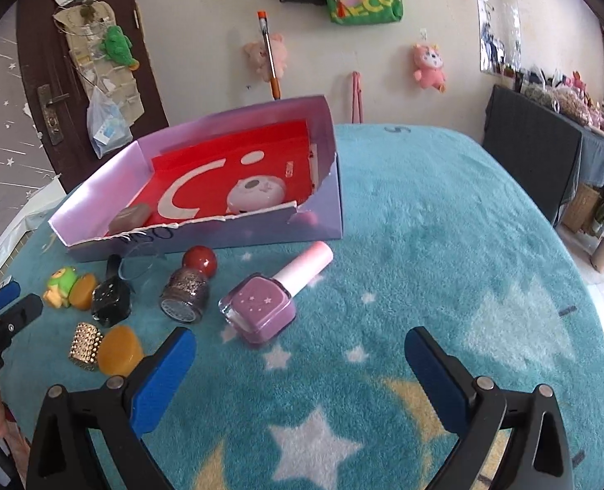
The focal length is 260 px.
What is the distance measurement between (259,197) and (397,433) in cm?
18.4

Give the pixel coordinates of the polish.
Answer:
[263,307]

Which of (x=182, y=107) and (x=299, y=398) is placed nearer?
(x=299, y=398)

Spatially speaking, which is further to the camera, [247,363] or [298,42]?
[298,42]

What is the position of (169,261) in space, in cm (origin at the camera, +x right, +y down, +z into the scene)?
(-11.2, 1.4, 19.5)

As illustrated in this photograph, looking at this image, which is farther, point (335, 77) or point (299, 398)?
point (335, 77)

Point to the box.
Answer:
[323,218]

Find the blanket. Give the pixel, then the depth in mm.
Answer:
(443, 259), 156 mm

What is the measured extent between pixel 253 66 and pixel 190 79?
357mm

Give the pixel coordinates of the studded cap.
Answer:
(86, 346)

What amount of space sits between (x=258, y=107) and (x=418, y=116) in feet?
3.649

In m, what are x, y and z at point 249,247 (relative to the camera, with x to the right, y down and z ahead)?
(-0.040, 0.002, 0.193)

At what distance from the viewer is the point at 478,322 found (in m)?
0.117

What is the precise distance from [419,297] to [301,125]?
0.902ft

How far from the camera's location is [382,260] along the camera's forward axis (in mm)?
165

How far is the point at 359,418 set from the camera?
9.6 cm

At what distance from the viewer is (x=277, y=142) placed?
332 millimetres

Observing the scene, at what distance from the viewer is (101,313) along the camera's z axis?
0.142m

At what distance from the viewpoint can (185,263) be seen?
0.158 m

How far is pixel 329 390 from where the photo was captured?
108 mm

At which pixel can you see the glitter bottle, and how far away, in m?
[187, 294], 0.137 m

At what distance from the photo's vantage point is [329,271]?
0.541 ft
